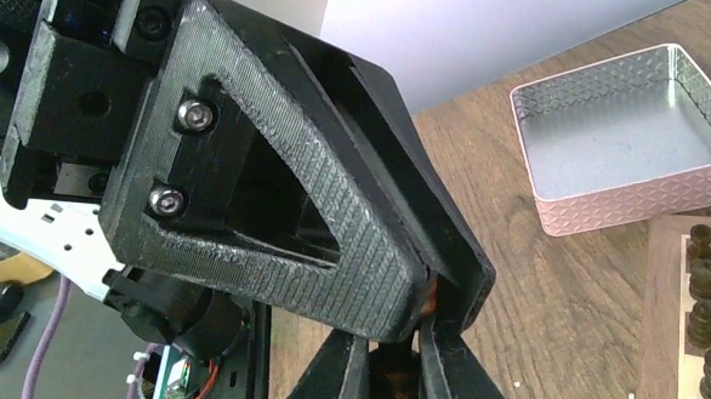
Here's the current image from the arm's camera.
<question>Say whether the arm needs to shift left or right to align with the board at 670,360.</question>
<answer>right</answer>
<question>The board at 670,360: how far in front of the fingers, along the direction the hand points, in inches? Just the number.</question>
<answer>6</answer>
